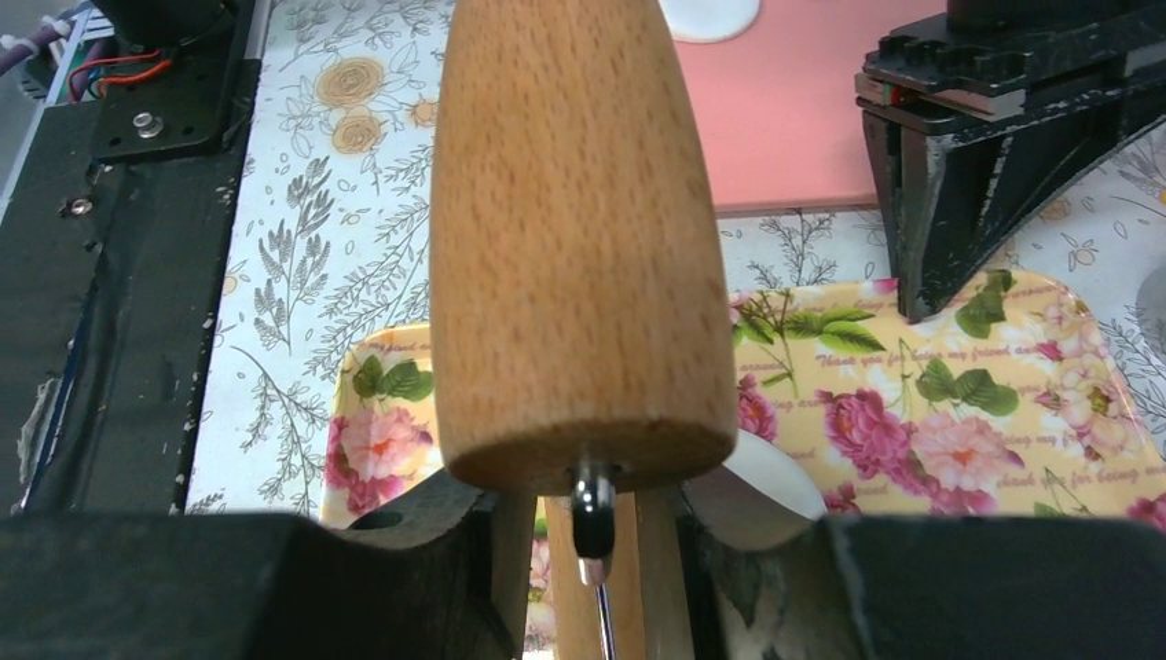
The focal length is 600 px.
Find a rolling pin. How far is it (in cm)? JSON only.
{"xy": [580, 316], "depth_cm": 6.4}
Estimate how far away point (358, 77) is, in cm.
33.6
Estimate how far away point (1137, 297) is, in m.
0.244
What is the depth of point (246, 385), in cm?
25.9
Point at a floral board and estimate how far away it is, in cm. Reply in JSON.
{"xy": [957, 413], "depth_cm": 22.7}
